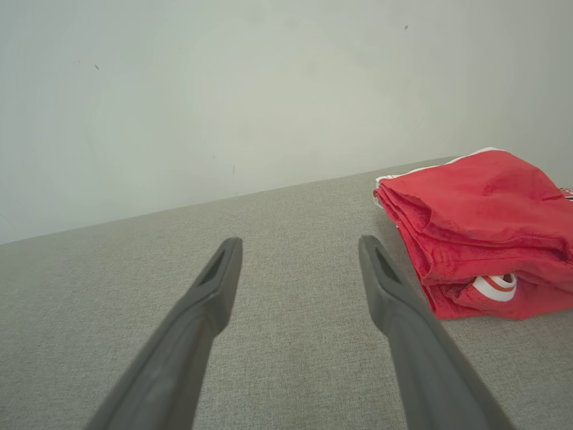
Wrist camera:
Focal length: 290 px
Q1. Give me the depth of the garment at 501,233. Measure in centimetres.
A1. Its depth is about 17.9 centimetres.

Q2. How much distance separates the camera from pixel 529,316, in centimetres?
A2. About 19.0 centimetres from the camera.

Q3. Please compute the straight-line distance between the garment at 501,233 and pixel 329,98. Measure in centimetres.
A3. Straight line: 47.2 centimetres.

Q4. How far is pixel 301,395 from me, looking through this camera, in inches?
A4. 7.4 inches, roughly.

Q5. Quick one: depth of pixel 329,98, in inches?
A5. I'd estimate 22.9 inches.

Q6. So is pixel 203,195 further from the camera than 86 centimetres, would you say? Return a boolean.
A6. false

